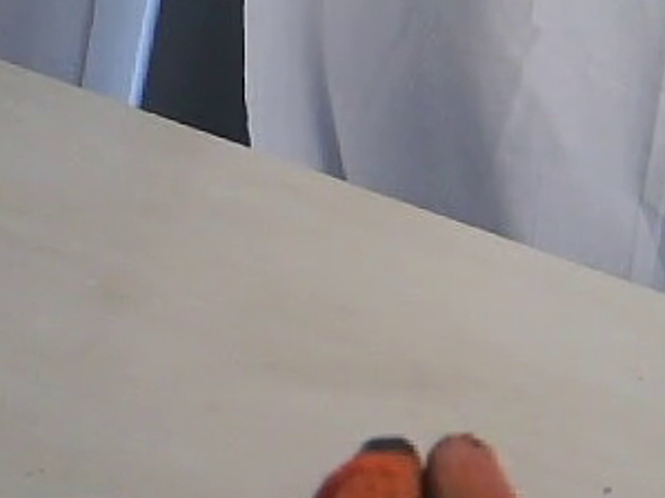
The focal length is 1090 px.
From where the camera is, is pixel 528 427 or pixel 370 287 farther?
pixel 370 287

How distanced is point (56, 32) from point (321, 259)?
1.644 ft

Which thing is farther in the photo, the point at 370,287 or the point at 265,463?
the point at 370,287

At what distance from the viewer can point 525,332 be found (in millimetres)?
600

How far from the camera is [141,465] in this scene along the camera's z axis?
42.9 cm

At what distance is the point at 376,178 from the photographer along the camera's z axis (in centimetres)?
88.1

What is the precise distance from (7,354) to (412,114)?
0.443 metres

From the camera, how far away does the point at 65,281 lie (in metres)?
0.531

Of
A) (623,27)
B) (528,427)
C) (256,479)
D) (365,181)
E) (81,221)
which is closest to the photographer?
(256,479)

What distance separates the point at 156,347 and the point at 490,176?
0.395 meters

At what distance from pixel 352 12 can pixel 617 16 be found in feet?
0.660

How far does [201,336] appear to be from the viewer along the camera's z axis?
517 mm

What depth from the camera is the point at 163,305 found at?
20.93 inches

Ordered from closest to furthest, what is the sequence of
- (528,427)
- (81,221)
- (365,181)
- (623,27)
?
(528,427) < (81,221) < (623,27) < (365,181)

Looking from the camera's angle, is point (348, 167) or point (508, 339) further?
point (348, 167)

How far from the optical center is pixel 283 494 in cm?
43.3

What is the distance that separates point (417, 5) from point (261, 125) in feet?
0.488

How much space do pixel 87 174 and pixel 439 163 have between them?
30.6 cm

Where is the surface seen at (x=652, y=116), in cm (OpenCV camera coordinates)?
(23.4, -9.7, 78.2)

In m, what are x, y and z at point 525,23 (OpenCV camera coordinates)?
(0.138, -0.161, 0.771)

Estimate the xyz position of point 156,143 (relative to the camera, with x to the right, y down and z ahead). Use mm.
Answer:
(-110, -66, 696)

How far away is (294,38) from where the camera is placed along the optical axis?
845 millimetres

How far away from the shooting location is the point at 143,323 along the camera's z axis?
514 mm
